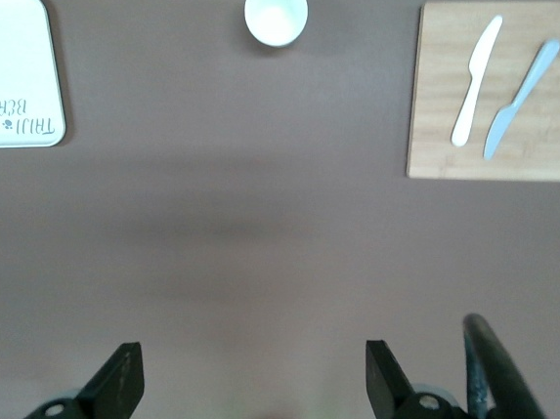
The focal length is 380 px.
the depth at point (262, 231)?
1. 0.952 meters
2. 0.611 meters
2
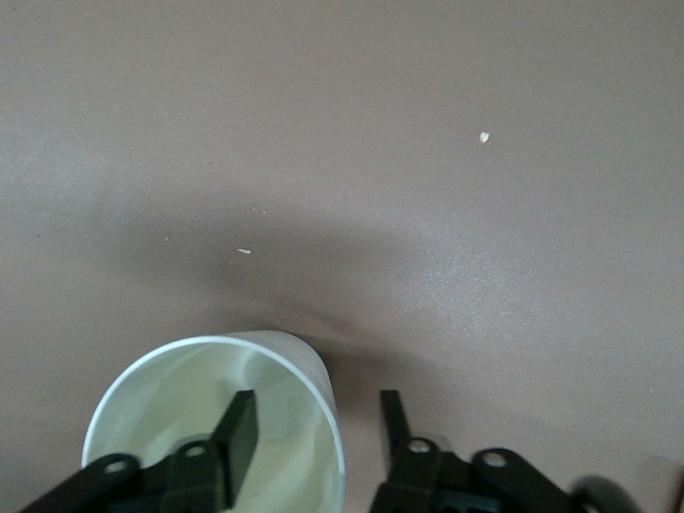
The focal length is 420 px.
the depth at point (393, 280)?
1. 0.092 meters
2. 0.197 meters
2
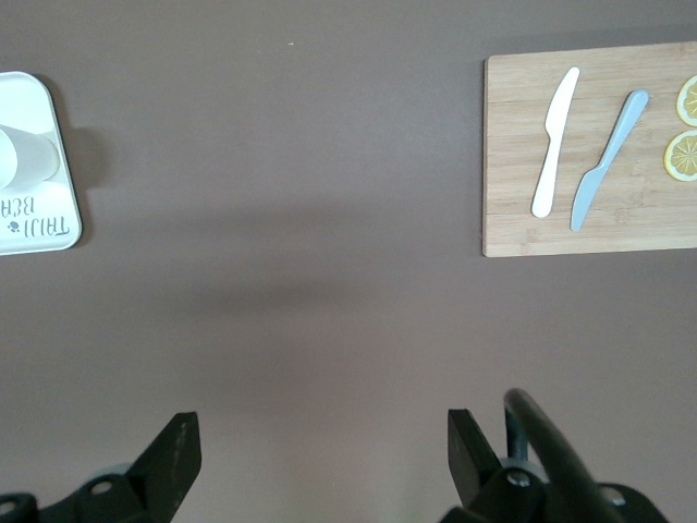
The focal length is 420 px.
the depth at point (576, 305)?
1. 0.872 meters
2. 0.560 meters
2
